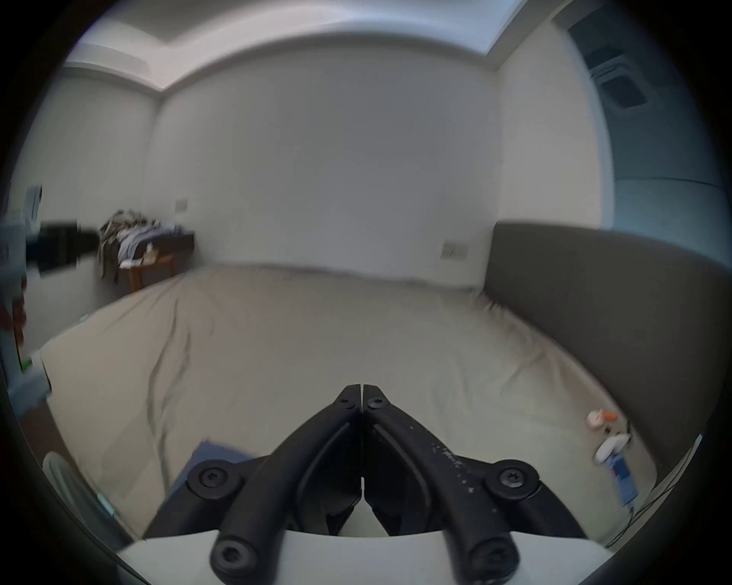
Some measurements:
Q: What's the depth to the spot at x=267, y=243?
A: about 138.9 centimetres
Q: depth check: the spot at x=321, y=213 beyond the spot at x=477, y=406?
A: yes
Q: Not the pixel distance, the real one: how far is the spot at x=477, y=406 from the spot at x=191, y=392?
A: about 62.3 centimetres
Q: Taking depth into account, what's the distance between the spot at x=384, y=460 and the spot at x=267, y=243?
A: about 155.3 centimetres
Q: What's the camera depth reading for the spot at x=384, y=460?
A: about 6.7 centimetres
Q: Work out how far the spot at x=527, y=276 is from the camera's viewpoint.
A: about 87.1 centimetres
